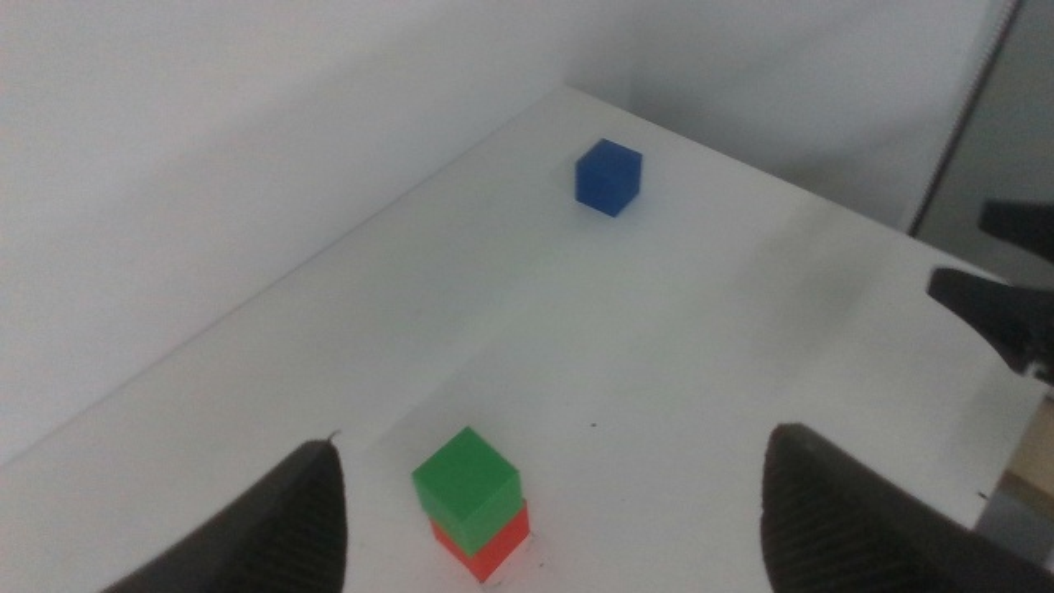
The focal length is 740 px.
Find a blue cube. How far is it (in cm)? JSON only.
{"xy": [610, 165], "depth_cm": 76.0}
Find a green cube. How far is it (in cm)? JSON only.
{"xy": [466, 480], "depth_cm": 47.6}
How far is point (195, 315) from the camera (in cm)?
70.6
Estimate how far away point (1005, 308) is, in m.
0.415
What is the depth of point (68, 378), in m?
0.632
